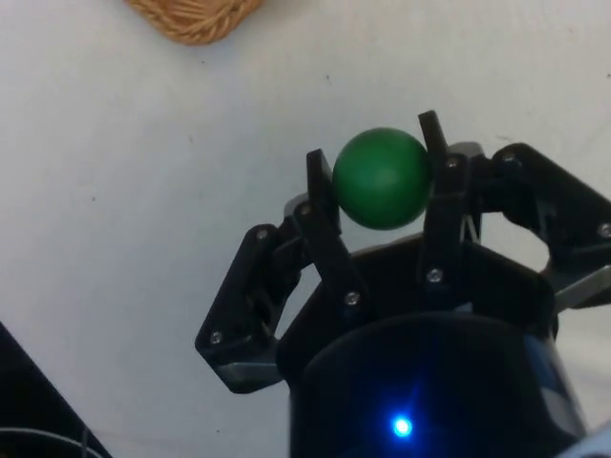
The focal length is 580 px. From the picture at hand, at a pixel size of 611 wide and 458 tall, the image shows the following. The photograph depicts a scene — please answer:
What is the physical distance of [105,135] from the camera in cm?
49.1

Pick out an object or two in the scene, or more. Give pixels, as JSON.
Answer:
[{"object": "green ball", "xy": [380, 179]}]

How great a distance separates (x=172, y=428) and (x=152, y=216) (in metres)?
0.293

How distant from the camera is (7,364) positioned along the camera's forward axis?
26.16 inches

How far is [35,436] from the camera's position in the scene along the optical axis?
0.737 m

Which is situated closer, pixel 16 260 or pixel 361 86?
pixel 361 86

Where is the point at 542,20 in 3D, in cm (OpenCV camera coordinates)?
(16.4, -15.3, 40.9)

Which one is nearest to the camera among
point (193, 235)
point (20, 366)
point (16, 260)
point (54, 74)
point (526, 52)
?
point (526, 52)

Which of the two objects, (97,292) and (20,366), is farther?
(20,366)

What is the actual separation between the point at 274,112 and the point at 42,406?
1.577 feet

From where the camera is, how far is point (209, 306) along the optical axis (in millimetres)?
582

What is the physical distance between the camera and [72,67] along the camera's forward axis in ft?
1.510

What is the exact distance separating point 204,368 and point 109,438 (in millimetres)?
183

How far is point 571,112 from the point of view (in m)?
0.441

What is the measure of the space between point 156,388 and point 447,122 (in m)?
0.430

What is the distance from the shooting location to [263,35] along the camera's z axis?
0.433 metres

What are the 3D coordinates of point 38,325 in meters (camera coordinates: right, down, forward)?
(-0.284, 0.092, 0.620)

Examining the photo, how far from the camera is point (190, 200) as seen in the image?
0.517 meters
